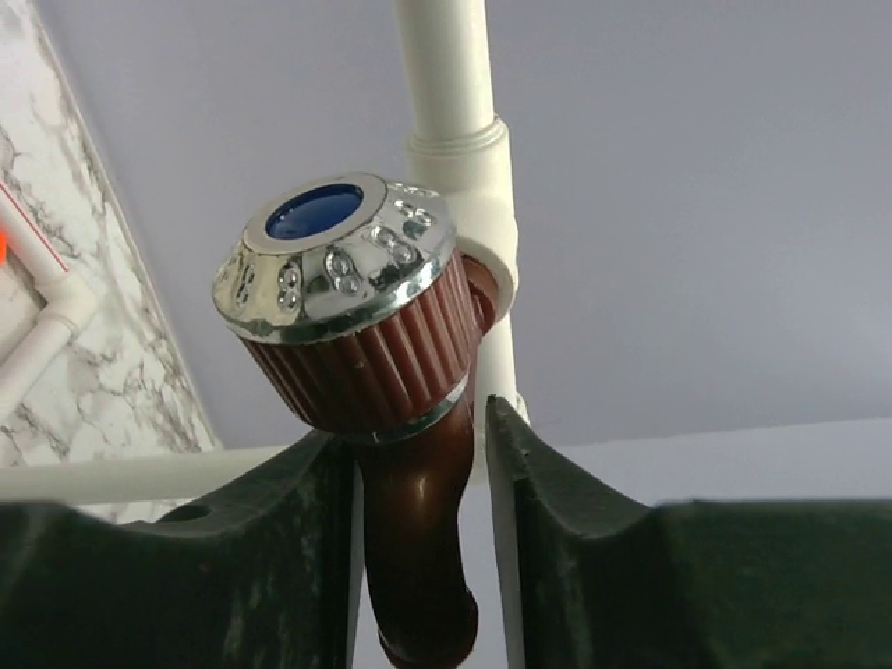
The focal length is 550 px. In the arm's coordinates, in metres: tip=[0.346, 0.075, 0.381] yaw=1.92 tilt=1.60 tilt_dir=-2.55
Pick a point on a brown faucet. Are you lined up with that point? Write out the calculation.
Brown faucet: pixel (349, 335)
Where the gripper would land if lowered vertically: left of the picture
Gap right in the picture ≈ -0.061 m (as if seen from straight overhead; perspective puts the point's pixel right of the landing spot)
Gap up in the picture ≈ -0.049 m
Picture right, in the arm's axes = (cos(yaw), sin(yaw)) = (cos(1.92), sin(1.92)) = (-0.342, 0.940)
Picture up, in the arm's axes = (-sin(yaw), cos(yaw)) = (-0.940, -0.342)
Move = gap right × picture right + gap up × picture up = -0.061 × (-0.342, 0.940) + (-0.049) × (-0.940, -0.342) = (0.067, -0.041) m
New position = tip + move = (0.346, 0.075) + (0.067, -0.041) = (0.413, 0.034) m
Length of the move = √(0.067² + (-0.041)²) = 0.079 m
Lined up (within 0.02 m)? 0.079 ≥ 0.02, so no
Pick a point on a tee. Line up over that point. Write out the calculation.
Tee: pixel (467, 167)
Where the gripper would land if lowered vertically: left of the picture
Gap right in the picture ≈ -0.054 m (as if seen from straight overhead; perspective puts the point's pixel right of the landing spot)
Gap up in the picture ≈ 0.033 m
Picture right, in the arm's axes = (cos(yaw), sin(yaw)) = (cos(1.92), sin(1.92)) = (-0.342, 0.940)
Picture up, in the arm's axes = (-sin(yaw), cos(yaw)) = (-0.940, -0.342)
Move = gap right × picture right + gap up × picture up = -0.054 × (-0.342, 0.940) + 0.033 × (-0.940, -0.342) = (-0.013, -0.062) m
New position = tip + move = (0.346, 0.075) + (-0.013, -0.062) = (0.333, 0.013) m
Length of the move = √((-0.013)² + (-0.062)²) = 0.063 m
Lined up before the move (within 0.02 m)? 0.063 ≥ 0.02, so no
